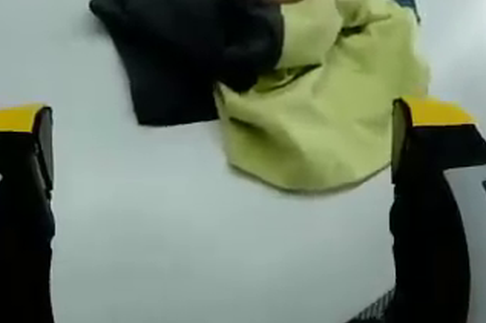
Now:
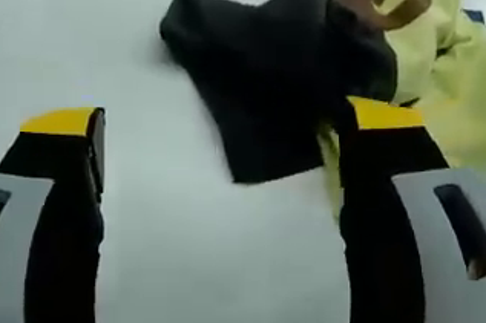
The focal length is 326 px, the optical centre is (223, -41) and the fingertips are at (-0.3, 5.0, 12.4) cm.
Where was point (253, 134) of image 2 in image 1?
[161, 88]
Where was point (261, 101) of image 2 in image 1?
[168, 61]
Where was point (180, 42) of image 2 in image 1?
[106, 14]
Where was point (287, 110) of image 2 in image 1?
[188, 68]
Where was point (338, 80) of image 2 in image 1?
[227, 42]
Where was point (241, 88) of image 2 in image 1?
[152, 50]
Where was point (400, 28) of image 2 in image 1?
[298, 2]
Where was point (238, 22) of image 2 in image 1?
out of view
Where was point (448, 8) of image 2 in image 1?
out of view
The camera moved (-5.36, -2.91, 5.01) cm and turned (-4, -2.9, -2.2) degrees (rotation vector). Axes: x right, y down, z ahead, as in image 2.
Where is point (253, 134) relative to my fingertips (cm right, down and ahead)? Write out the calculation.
Same point in image 1: (161, 88)
Lens distortion: too large to triangulate
Depth by eye ≈ 16.7 cm
Right of the camera ≈ 1.7 cm
Down from the camera ≈ 10.0 cm
From the fingertips = (right, down, depth) - fingertips = (1.7, 10.0, 16.7) - (-0.3, 5.0, 12.4) = (2.0, 5.0, 4.3) cm
Between the fingers? no
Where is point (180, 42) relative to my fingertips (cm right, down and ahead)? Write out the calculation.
Same point in image 1: (106, 14)
Lens distortion: too large to triangulate
Depth by eye ≈ 19.7 cm
Right of the camera = (x - centre x) * depth / focal length = (180 - 223) * 19.7 / 326 = -2.6 cm
Down from the camera = (y - centre y) * depth / focal length = (42 - (-41)) * 19.7 / 326 = 5.0 cm
From the fingertips = (right, down, depth) - fingertips = (-2.6, 5.0, 19.7) - (-0.3, 5.0, 12.4) = (-2.3, 0.0, 7.3) cm
Between the fingers? no
